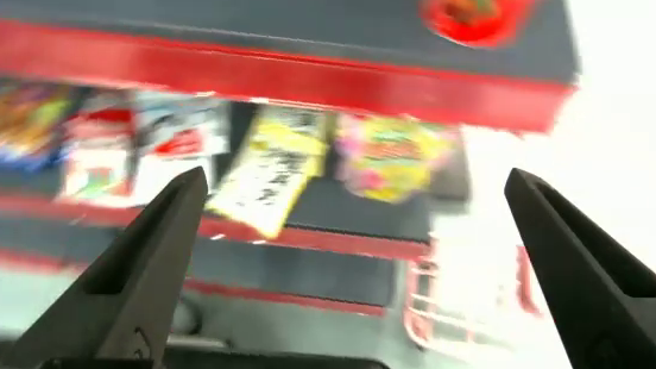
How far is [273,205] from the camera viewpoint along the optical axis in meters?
0.63

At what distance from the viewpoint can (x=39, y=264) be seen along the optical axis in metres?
1.01

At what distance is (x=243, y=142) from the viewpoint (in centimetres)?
69.6

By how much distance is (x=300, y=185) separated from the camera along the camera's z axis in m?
0.65

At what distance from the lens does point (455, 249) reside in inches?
45.73

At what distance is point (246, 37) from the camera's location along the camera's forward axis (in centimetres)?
26.8

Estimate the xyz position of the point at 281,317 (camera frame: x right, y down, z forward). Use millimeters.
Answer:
(-134, 375, 1091)

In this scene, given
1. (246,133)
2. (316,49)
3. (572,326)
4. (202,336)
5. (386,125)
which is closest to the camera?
(572,326)

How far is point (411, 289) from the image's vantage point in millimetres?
956

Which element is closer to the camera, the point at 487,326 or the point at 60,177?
the point at 60,177

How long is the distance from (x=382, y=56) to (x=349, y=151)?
309 mm

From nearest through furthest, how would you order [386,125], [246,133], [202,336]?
1. [386,125]
2. [246,133]
3. [202,336]

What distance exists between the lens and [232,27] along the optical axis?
27.0 centimetres

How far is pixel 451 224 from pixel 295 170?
70.2 centimetres

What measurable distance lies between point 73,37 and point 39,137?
51.1cm

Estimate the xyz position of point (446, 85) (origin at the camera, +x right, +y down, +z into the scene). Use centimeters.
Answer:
(8.1, -6.8, 27.2)

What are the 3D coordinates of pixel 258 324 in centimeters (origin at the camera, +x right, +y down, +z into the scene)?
(-19.7, 39.3, 108.4)

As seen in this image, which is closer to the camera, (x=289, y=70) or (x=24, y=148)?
(x=289, y=70)

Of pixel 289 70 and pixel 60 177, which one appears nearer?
pixel 289 70

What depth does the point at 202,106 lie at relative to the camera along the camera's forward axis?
67.6 centimetres

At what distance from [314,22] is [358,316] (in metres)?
0.96

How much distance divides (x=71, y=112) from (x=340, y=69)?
640 mm

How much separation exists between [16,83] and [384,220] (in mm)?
706
